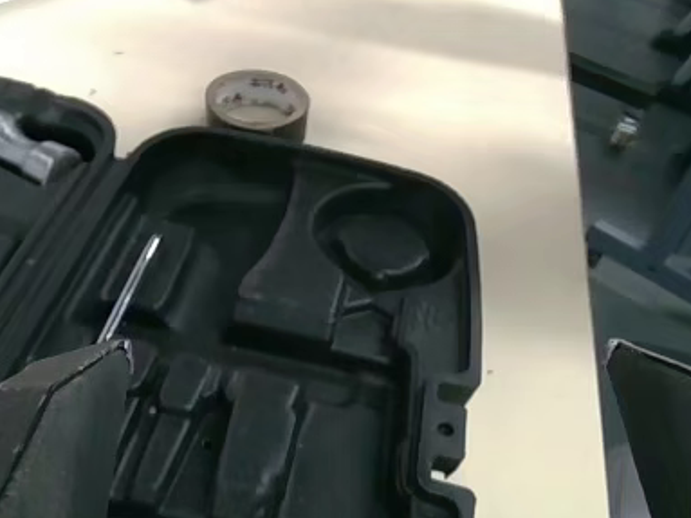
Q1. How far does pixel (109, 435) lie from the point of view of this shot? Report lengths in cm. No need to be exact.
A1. 9 cm

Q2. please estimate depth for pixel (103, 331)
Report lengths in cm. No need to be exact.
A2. 23 cm

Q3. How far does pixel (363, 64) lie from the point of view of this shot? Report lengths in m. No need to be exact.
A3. 0.41 m

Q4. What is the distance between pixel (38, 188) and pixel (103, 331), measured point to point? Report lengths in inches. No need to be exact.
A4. 3 in

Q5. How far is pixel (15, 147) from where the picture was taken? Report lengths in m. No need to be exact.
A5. 0.29 m

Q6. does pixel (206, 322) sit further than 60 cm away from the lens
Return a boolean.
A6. false

